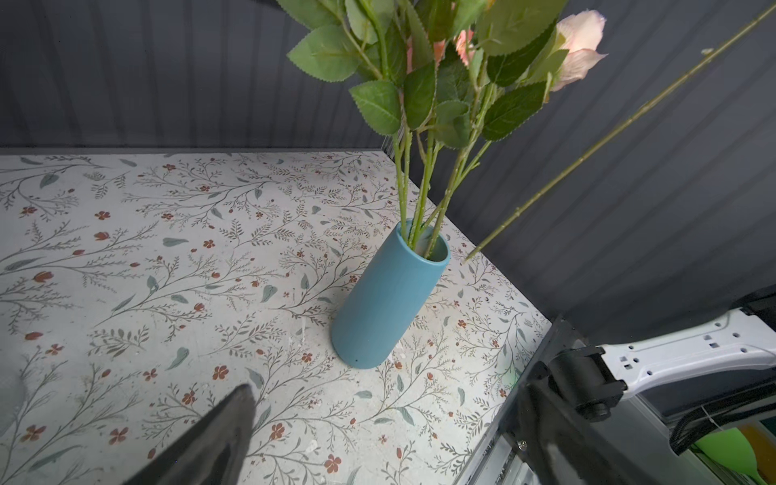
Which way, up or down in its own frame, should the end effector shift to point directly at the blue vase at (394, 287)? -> down
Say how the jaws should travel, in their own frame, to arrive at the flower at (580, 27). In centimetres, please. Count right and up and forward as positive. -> [20.8, 15.0, 28.9]
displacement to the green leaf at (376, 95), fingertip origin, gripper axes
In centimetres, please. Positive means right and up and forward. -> [-0.6, 8.9, 16.2]
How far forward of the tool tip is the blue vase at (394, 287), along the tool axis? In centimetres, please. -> 19.1
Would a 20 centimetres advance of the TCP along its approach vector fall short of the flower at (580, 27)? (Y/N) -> Y.
